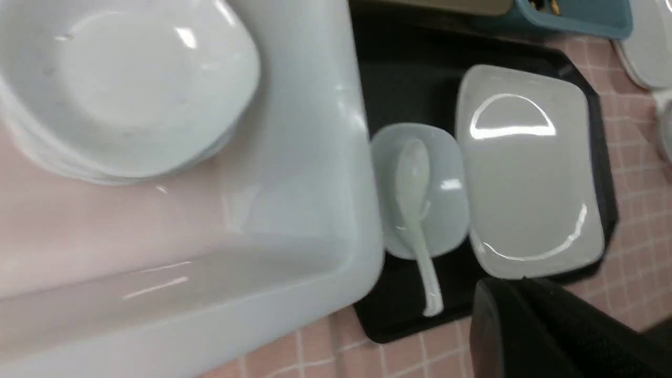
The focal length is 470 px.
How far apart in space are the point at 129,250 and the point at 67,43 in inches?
5.39

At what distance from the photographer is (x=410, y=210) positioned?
1.466 ft

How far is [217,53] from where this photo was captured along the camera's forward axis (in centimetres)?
27.8

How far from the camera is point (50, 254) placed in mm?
298

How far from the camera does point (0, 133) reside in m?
0.287

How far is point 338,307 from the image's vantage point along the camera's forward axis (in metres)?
0.236

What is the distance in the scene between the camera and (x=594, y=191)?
2.083 ft

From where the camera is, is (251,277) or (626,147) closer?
(251,277)

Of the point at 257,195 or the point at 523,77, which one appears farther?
the point at 523,77

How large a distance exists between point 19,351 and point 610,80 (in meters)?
0.792

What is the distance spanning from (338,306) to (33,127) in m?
0.168

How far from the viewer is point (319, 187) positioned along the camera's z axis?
0.844 ft

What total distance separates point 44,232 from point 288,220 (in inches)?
6.05

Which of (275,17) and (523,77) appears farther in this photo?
(523,77)

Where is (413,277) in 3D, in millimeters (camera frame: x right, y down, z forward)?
(73, 79, 454)

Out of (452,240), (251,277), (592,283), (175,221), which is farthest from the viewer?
(592,283)

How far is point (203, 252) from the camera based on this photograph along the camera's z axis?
348 millimetres

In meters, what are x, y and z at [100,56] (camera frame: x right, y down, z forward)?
(-0.132, -0.077, 0.264)

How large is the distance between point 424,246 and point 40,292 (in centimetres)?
29.5

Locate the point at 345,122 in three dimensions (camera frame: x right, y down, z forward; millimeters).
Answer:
(4, -38, 250)

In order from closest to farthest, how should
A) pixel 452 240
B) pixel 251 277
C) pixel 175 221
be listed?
pixel 251 277
pixel 175 221
pixel 452 240

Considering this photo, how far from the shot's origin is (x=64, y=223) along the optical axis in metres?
0.304

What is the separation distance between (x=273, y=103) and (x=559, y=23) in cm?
36.3
